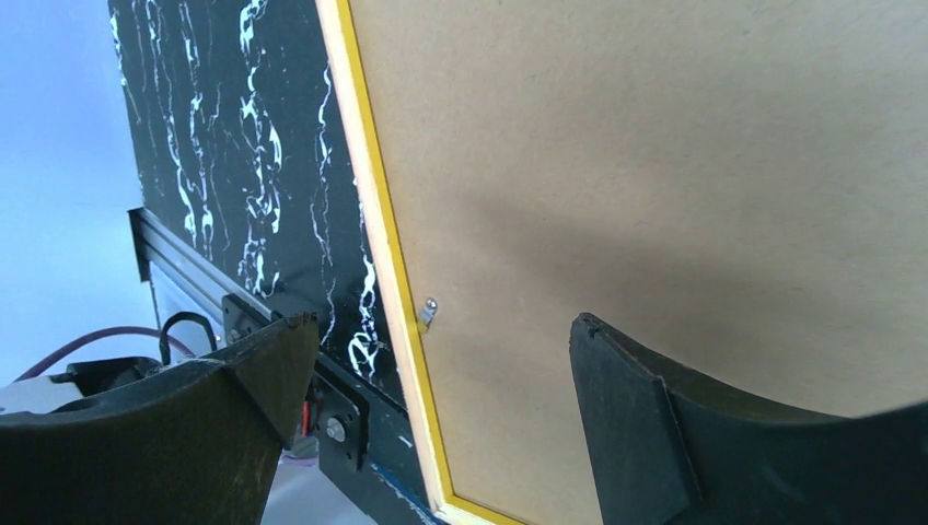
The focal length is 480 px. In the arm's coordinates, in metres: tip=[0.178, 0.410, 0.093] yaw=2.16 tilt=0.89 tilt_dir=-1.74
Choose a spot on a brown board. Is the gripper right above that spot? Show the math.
Brown board: pixel (656, 155)
Spot straight below the gripper: (548, 274)
Gap right in the image ≈ 0.038 m
Gap up in the image ≈ 0.049 m
Image right, in the arm's axes = (cos(yaw), sin(yaw)) = (cos(2.16), sin(2.16)) = (-0.556, 0.831)
Image up, in the arm's axes = (-sin(yaw), cos(yaw)) = (-0.831, -0.556)
Move = gap right * image right + gap up * image up = 0.038 * (-0.556, 0.831) + 0.049 * (-0.831, -0.556) = (-0.062, 0.004) m
Goal = tip + move = (0.178, 0.410) + (-0.062, 0.004) = (0.116, 0.414) m
Length of the move = sqrt((-0.062)^2 + 0.004^2) = 0.062 m
Lined up (within 0.02 m)? 0.062 >= 0.02, so no
